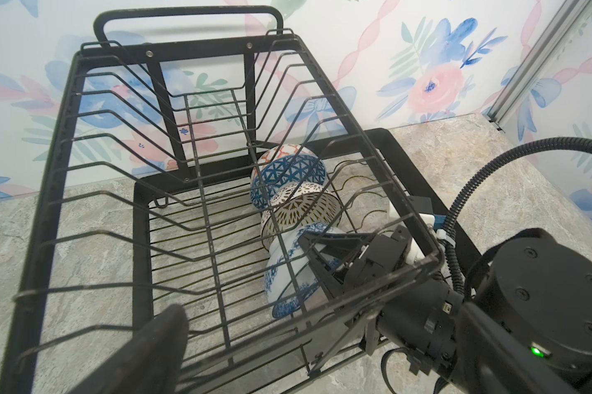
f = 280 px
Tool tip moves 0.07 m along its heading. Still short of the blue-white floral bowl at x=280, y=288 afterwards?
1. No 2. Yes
2
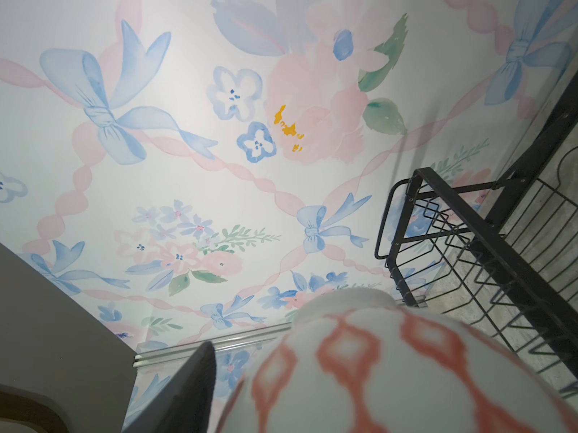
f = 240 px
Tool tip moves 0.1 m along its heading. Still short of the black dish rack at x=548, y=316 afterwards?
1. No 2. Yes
1
